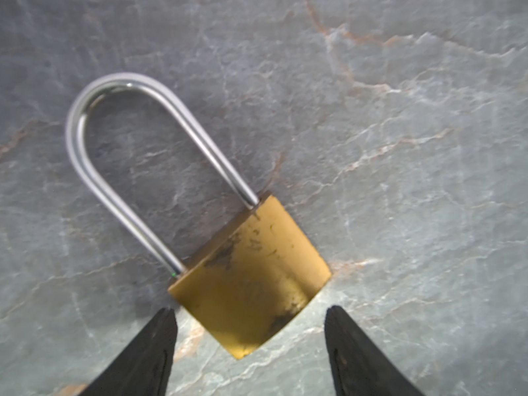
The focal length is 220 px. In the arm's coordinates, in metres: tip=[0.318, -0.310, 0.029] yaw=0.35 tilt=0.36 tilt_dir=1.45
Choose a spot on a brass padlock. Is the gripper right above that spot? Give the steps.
Brass padlock: at (251, 274)
Where the gripper would land: (245, 324)
Gap right in the picture: about 0.003 m
Gap up in the picture: about 0.021 m
Picture right, in the arm's axes = (cos(yaw), sin(yaw)) = (cos(0.35), sin(0.35)) = (0.939, 0.343)
Picture up, in the arm's axes = (-sin(yaw), cos(yaw)) = (-0.343, 0.939)
Move = gap right * picture right + gap up * picture up = 0.003 * (0.939, 0.343) + 0.021 * (-0.343, 0.939) = (-0.004, 0.021) m
Target = tip + move = (0.318, -0.310) + (-0.004, 0.021) = (0.314, -0.289) m
Distance to move = sqrt((-0.004)^2 + 0.021^2) = 0.021 m
Lined up (within 0.02 m)? 0.021 >= 0.02, so no
